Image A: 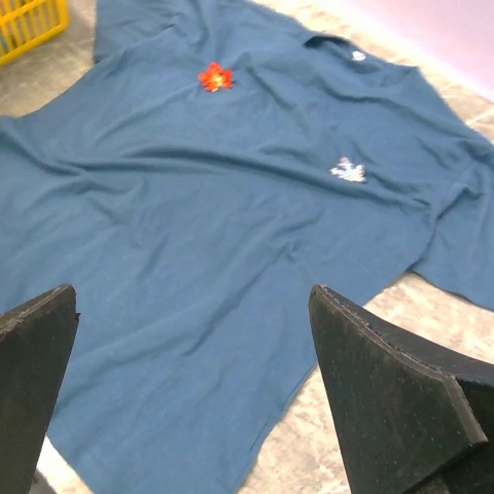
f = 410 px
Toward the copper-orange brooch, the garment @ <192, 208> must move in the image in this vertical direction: up.
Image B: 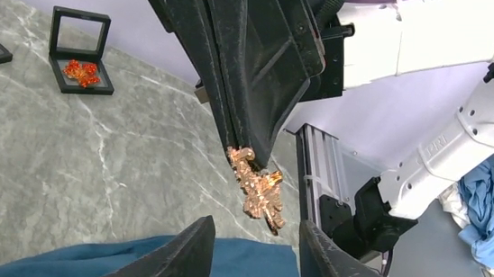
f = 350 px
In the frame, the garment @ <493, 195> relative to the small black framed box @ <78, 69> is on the right.
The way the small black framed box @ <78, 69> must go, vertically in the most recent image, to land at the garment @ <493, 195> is down.
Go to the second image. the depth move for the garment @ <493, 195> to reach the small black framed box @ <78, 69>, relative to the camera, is closer
